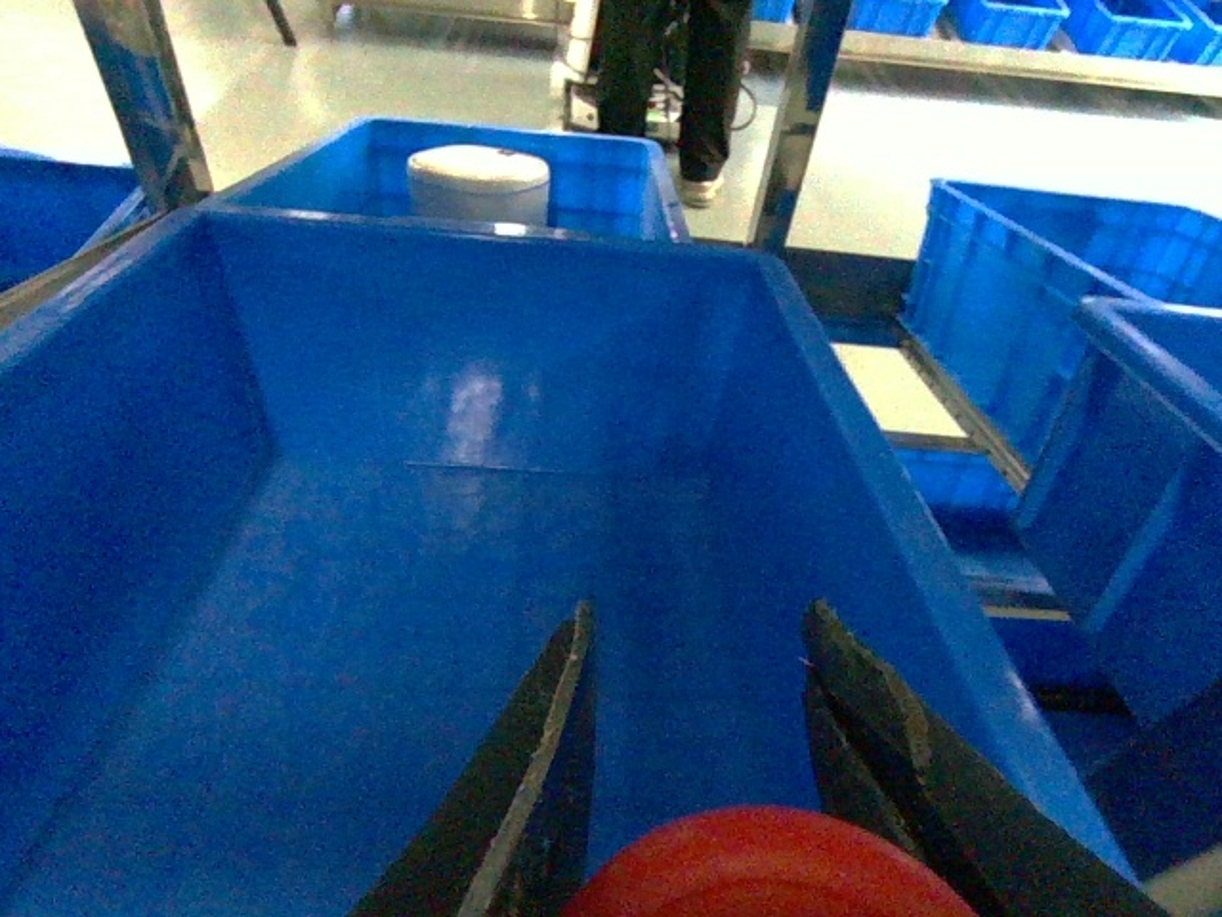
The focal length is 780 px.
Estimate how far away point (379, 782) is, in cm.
35.7
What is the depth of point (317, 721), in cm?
37.8
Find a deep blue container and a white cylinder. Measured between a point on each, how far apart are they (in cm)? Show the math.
Deep blue container: pixel (480, 554), depth ≈ 47.8 cm
White cylinder: pixel (480, 182), depth ≈ 73.6 cm
Gap in the image plane ≈ 33.2 cm
Depth gap = 73.6 - 47.8 = 25.8 cm
Straight-line distance = √(gap in the image plane² + depth gap²) = √(33.2² + 25.8²) = 42.0 cm
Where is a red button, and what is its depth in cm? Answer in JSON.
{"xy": [768, 874], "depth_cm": 6.2}
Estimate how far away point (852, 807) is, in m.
0.08
